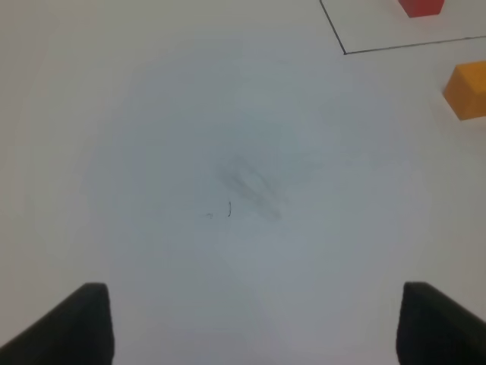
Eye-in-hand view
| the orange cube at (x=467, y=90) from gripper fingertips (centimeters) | 40 |
